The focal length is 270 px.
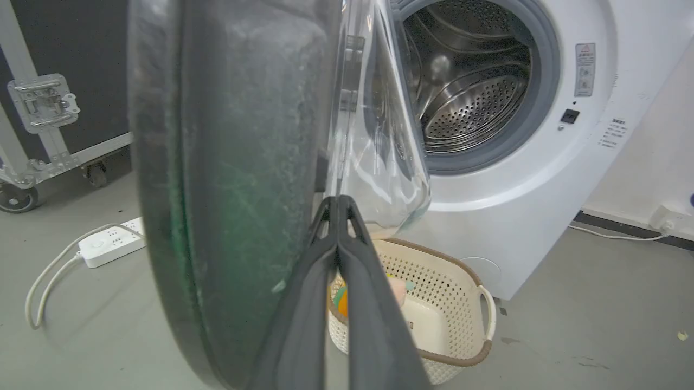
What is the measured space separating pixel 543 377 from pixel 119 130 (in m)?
1.327

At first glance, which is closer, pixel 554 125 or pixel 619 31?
pixel 619 31

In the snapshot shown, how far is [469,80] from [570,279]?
675 millimetres

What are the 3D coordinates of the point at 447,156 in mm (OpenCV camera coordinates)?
(210, -100, 549)

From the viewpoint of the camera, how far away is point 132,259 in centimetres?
65.1

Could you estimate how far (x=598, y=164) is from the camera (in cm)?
44.3

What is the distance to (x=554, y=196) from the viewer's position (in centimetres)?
49.2

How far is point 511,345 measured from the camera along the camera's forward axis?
0.595m

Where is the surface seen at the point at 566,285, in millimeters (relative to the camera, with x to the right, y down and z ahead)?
(657, 244, 760)

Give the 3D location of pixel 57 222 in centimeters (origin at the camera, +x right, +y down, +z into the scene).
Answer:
(-82.7, 5.5, 71.0)

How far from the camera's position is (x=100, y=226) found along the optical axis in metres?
0.725

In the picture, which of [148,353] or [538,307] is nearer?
[148,353]

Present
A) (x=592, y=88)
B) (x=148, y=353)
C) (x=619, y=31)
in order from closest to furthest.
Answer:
(x=619, y=31), (x=592, y=88), (x=148, y=353)

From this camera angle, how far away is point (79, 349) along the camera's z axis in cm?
46.9

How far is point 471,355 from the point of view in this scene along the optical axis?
1.462 ft

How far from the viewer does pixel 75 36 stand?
1.998 ft

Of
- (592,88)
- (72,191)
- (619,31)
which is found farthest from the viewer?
(72,191)

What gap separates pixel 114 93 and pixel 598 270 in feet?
5.322

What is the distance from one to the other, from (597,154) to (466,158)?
21.2 centimetres

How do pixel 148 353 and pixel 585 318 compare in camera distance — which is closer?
pixel 148 353

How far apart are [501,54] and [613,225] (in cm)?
88.0

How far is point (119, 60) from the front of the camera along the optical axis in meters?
0.742

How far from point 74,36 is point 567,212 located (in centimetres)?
119.8
